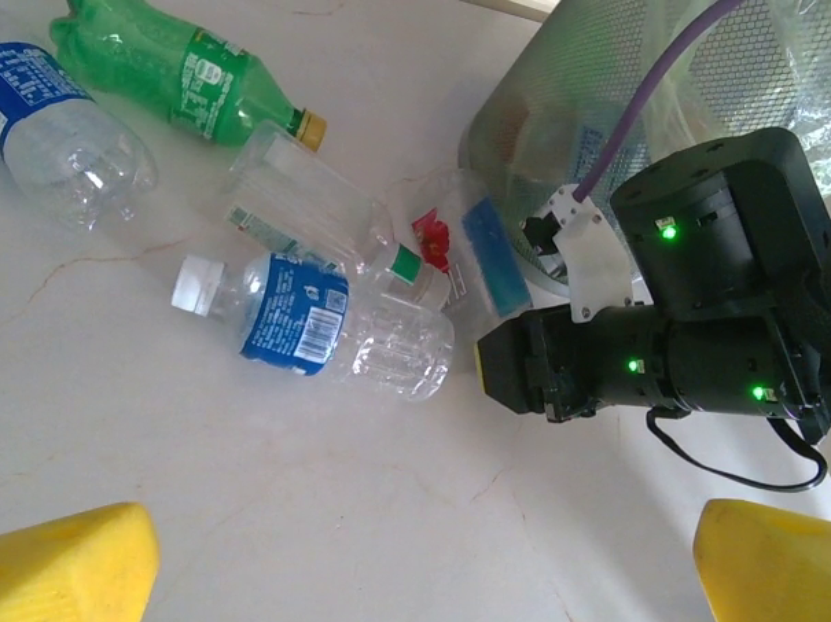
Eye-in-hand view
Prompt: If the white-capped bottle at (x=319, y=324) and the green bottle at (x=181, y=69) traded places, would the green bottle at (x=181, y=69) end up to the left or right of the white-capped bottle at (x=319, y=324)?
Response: right

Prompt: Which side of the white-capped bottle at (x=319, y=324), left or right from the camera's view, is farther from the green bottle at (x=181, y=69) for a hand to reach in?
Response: right

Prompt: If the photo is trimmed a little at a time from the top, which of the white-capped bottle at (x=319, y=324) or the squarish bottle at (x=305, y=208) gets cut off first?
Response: the squarish bottle

